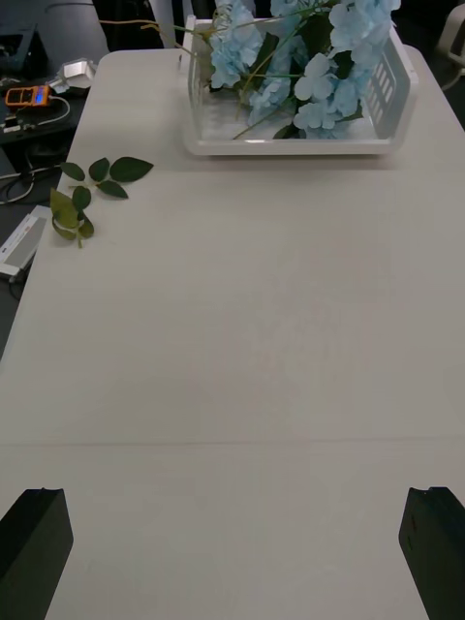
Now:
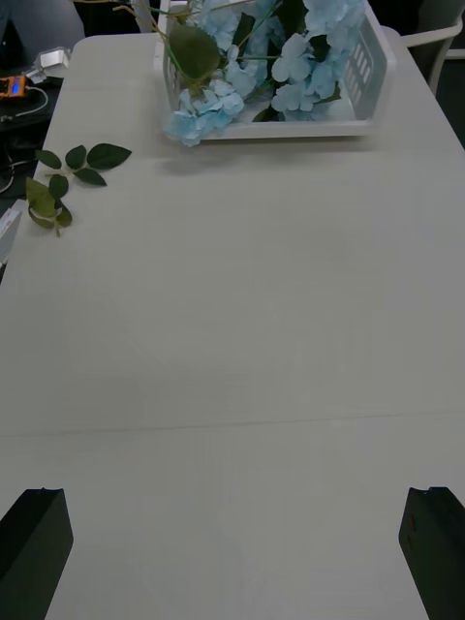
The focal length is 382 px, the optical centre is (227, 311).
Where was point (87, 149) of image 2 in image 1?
[110, 162]
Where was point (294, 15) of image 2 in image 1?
[318, 33]
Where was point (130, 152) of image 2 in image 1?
[152, 165]
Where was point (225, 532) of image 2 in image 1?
[239, 552]
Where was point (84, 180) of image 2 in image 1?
[107, 192]
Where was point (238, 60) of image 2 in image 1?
[261, 77]
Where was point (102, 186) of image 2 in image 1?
[124, 198]
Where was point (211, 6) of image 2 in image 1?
[237, 23]
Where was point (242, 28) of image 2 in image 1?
[266, 46]
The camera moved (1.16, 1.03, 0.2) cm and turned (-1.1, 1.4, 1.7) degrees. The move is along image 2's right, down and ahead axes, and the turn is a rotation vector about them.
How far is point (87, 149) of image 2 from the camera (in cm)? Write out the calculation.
Same point in image 1: (110, 162)
Lens distortion: small
With the camera's turn undone = (110, 162) rotated by (1.1, -1.4, -1.7) degrees = (94, 156)
Shift in x = 94 - 87 = 7 px, too small to triangulate
Depth ≈ 65.8 cm
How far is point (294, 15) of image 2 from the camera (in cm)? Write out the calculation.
Same point in image 1: (318, 33)
Lens distortion: too large to triangulate
Depth ≈ 62.8 cm
